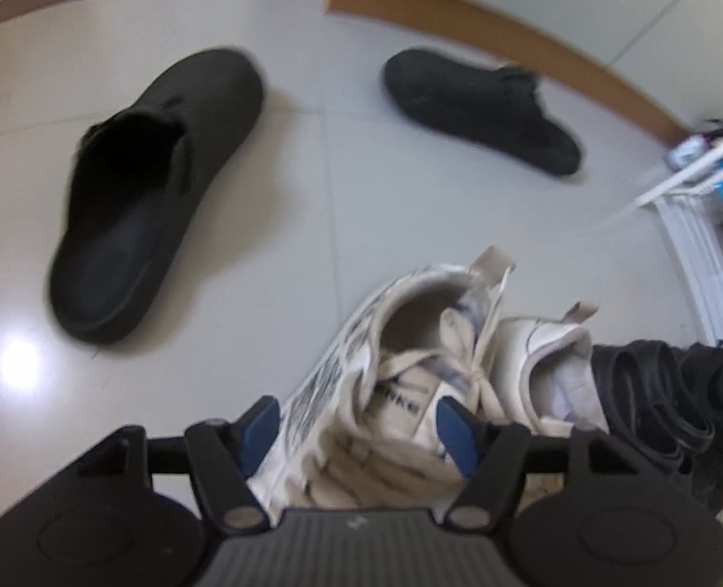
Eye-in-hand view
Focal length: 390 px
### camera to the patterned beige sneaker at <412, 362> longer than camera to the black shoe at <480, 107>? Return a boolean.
false

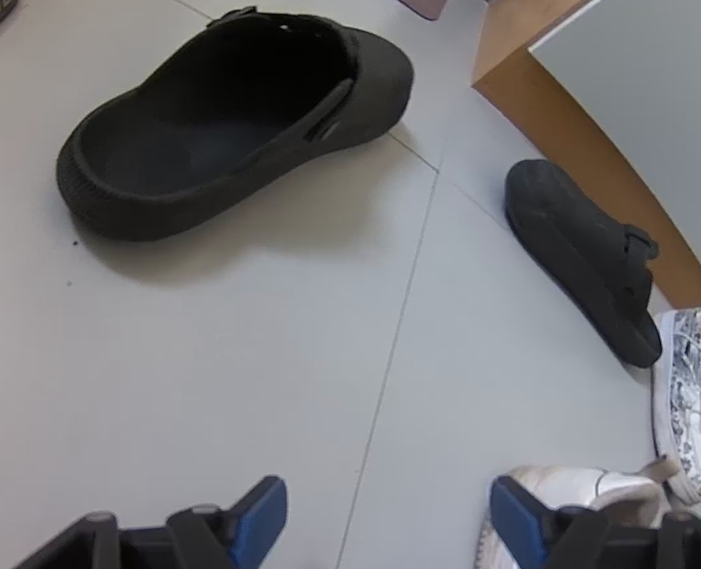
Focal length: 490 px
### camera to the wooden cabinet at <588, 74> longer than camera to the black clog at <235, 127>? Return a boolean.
true

